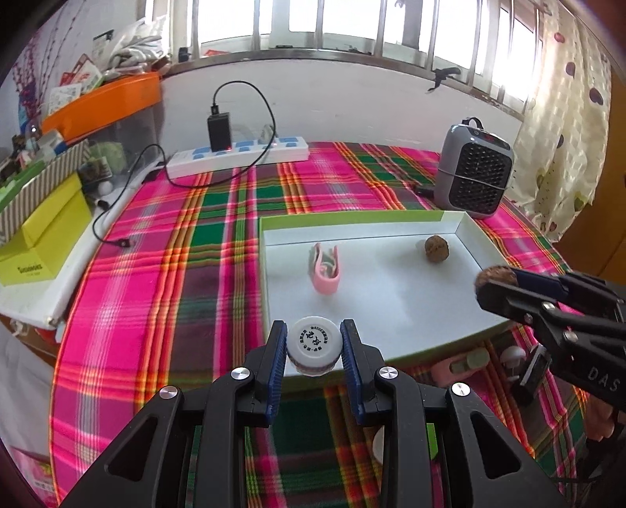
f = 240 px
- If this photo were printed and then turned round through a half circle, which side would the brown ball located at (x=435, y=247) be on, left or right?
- left
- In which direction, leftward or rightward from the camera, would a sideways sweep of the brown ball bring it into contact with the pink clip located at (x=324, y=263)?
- leftward
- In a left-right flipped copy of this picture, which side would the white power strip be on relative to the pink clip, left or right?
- right
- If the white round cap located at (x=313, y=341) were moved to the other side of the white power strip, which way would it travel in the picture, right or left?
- left
